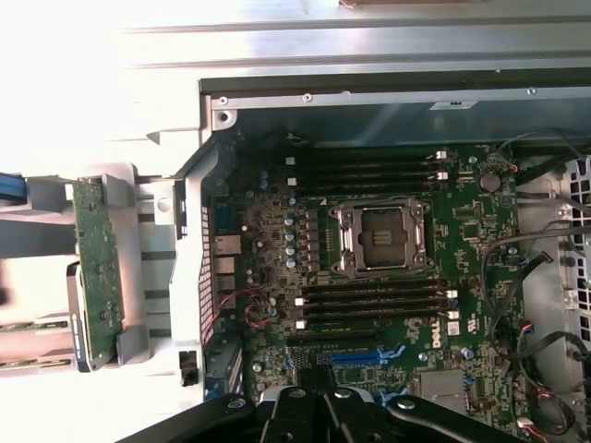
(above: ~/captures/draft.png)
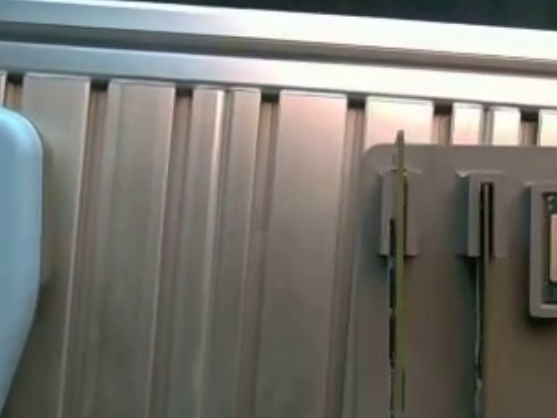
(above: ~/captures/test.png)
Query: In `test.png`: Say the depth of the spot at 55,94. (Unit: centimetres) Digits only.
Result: 34.6
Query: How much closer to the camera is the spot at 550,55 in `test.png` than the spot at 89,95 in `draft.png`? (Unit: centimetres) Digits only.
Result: 6.1
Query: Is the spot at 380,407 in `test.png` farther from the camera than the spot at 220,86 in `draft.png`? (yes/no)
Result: yes
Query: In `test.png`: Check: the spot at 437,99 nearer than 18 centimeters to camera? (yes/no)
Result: no
